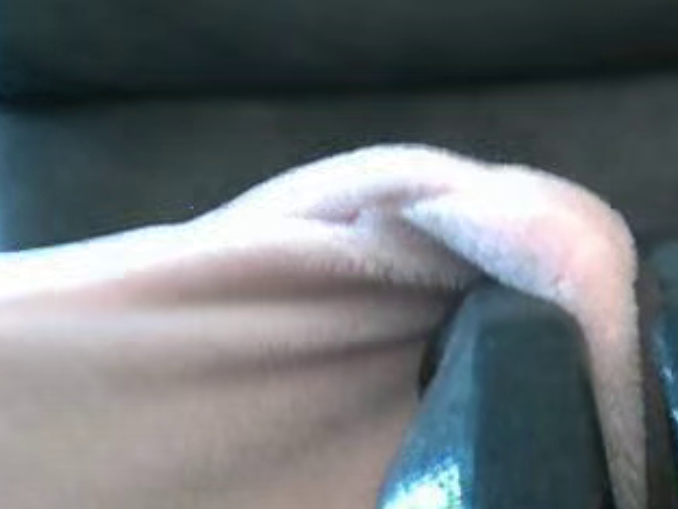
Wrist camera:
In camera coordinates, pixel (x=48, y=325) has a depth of 0.10 metres.
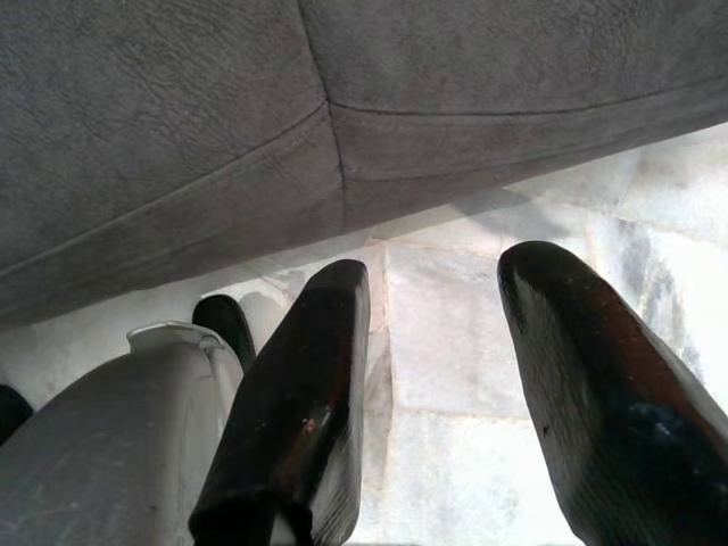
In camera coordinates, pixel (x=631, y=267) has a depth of 0.74 metres.
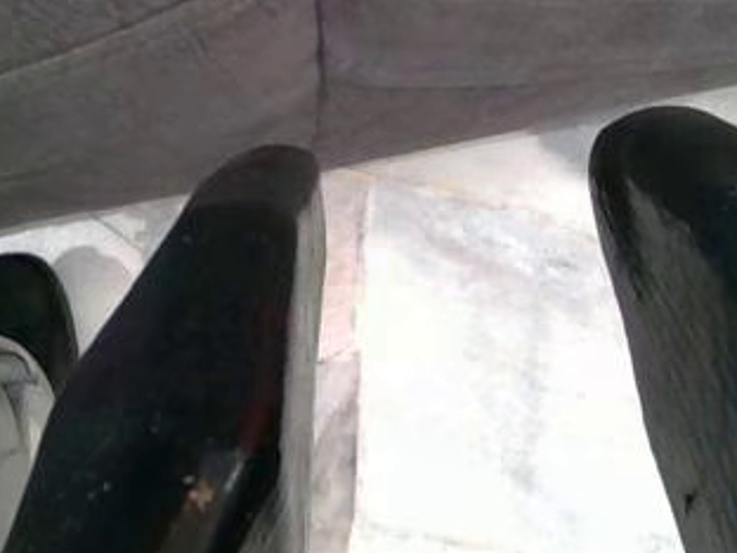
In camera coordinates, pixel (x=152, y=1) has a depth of 0.23 metres.
